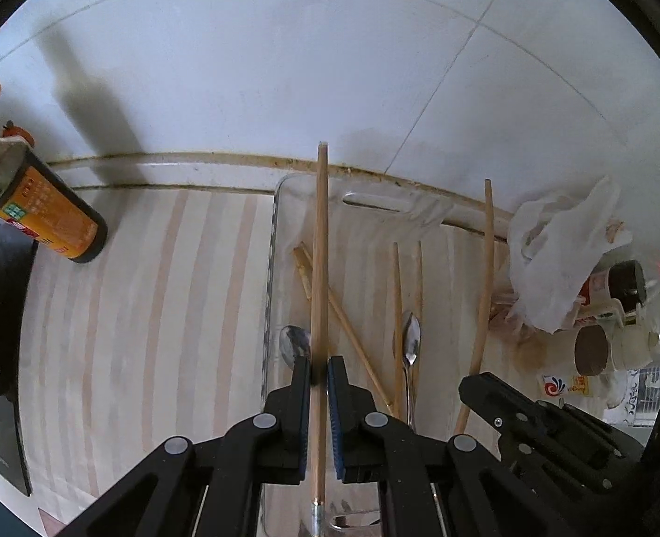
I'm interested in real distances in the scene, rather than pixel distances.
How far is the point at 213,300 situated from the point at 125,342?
108 millimetres

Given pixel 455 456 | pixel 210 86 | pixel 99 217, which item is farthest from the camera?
pixel 99 217

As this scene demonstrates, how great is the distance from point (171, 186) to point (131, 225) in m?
0.065

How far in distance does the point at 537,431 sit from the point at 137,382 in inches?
12.64

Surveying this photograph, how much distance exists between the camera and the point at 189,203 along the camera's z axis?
0.283m

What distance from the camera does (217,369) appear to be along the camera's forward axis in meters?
0.242

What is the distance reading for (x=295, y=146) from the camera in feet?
0.813

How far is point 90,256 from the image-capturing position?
0.236m

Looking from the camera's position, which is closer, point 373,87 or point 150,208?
point 373,87

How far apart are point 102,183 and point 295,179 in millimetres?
249

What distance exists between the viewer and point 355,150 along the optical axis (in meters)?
0.248

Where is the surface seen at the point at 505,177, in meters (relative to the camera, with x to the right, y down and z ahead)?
(0.181, -0.097, 0.245)

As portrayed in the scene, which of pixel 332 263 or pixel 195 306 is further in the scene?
pixel 332 263

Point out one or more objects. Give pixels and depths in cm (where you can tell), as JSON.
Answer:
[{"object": "clear plastic tray", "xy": [277, 205]}, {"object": "soy sauce bottle", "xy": [34, 196]}, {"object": "long wooden chopstick", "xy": [321, 271], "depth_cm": 13.2}]

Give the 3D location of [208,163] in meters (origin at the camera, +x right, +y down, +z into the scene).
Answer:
(-0.120, -0.107, 0.256)

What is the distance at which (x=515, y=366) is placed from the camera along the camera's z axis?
11.80 inches

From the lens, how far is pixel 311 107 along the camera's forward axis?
0.199m

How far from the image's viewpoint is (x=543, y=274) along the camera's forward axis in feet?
0.741
